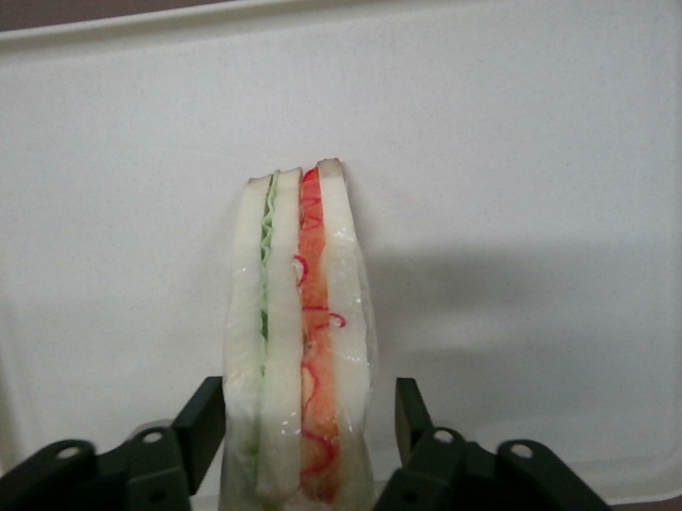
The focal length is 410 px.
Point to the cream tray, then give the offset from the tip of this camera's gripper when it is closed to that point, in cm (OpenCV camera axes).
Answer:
(533, 161), offset (10.5, -10.2, 3.9)

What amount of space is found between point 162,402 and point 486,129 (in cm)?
22.2

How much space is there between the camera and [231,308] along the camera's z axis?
0.157m

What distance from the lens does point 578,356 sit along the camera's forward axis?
21.7 cm

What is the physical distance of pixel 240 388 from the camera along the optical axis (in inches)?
5.34

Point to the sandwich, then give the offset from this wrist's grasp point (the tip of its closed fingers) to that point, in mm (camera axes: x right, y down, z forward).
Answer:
[303,331], offset (-2, -27, -16)

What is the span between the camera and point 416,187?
0.673 feet

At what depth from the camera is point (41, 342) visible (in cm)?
22.1

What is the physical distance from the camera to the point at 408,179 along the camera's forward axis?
205mm

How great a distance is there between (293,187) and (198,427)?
112mm

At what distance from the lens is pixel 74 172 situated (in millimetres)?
206

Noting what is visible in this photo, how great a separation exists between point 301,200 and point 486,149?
0.094m

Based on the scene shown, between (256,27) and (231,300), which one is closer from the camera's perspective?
(231,300)

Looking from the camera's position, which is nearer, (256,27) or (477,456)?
(477,456)

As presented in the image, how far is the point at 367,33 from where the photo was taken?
19.5 cm

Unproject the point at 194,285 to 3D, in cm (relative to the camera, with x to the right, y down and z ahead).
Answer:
(-7.8, 1.3, 21.5)

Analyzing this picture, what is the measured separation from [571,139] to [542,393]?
0.433 ft

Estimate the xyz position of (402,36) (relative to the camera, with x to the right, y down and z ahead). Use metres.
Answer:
(0.028, -0.106, 0.195)
